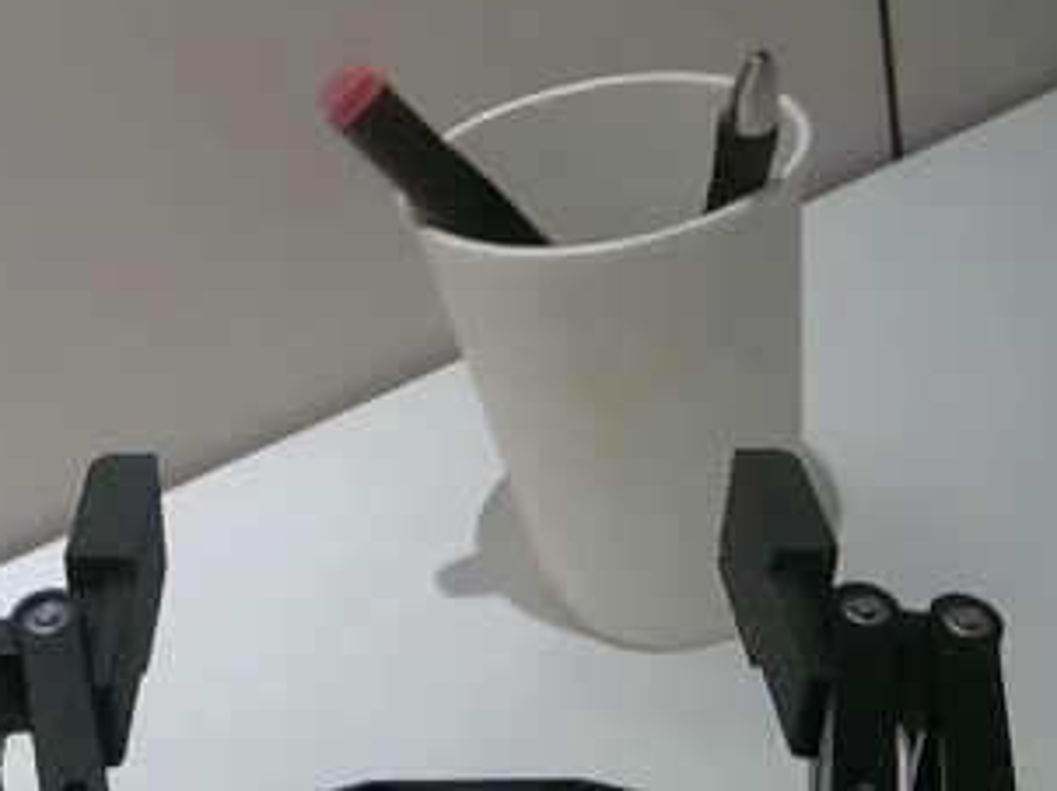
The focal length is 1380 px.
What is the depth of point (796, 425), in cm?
30.5
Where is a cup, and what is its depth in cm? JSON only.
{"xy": [628, 348], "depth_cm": 26.0}
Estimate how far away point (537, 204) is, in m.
0.327
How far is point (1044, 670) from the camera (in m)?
0.287
